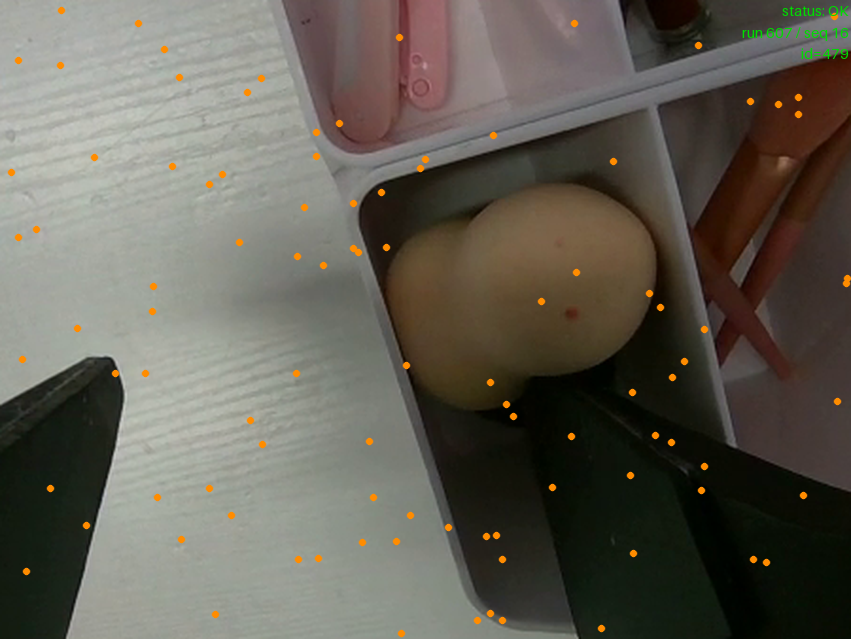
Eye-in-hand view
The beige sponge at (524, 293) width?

Approx. 0.030 m.

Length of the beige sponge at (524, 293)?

Approx. 0.046 m.

